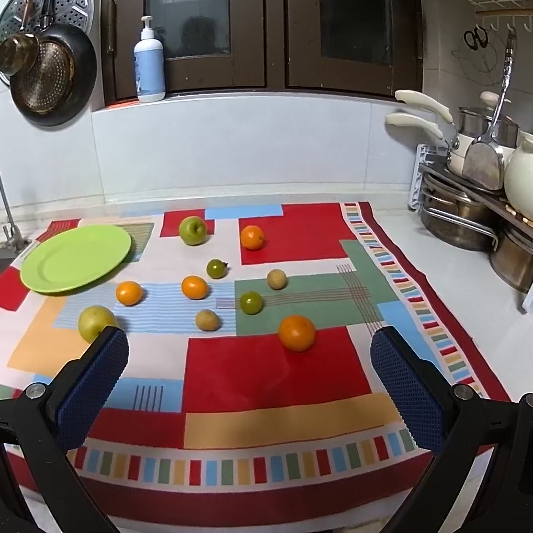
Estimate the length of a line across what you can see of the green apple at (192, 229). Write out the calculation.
True size ≈ 5.0 cm
Edge pixels: (191, 216), (194, 245)
Size in pixels = sqrt((194 - 191)^2 + (245 - 216)^2) = 29 px
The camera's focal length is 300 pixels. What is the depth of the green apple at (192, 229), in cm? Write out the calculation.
Distance = focal length * true size / size in pixels = 300 * 5.0 / 29 = 51.7 cm
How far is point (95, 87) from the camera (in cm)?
51.1
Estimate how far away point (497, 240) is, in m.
0.40
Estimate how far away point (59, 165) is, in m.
0.56
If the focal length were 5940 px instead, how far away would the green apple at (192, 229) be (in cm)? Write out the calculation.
Distance = focal length * true size / size in pixels = 5940 * 5.0 / 29 = 1024.1 cm
